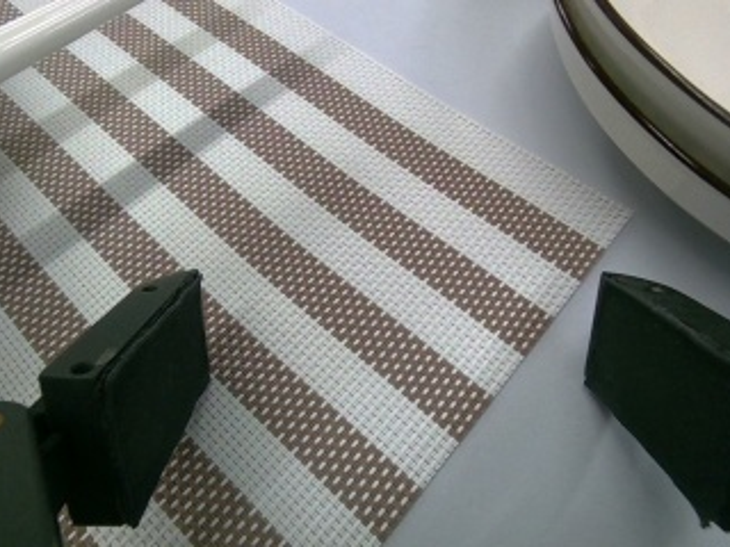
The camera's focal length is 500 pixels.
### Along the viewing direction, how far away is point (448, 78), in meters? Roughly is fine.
0.14 m

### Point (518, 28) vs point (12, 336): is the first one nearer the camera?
No

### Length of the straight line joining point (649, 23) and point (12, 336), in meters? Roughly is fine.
0.17 m

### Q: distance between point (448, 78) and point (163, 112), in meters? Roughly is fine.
0.08 m

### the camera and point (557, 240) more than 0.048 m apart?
Yes

